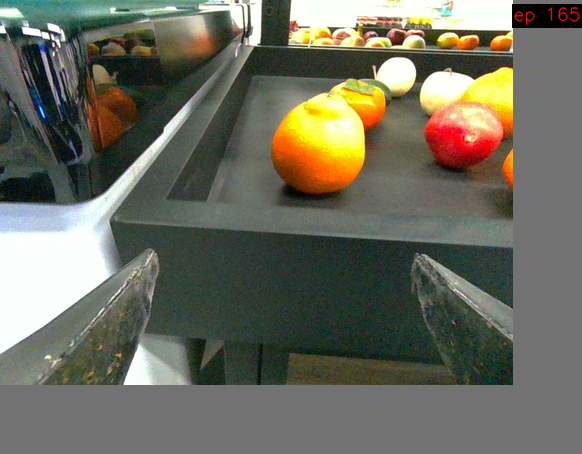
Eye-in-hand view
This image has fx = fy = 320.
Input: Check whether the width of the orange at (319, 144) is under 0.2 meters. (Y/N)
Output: Y
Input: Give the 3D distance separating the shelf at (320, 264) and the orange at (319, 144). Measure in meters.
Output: 0.125 meters
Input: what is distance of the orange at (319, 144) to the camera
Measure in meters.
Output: 0.271 meters
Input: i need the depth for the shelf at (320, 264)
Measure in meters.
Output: 0.178 meters
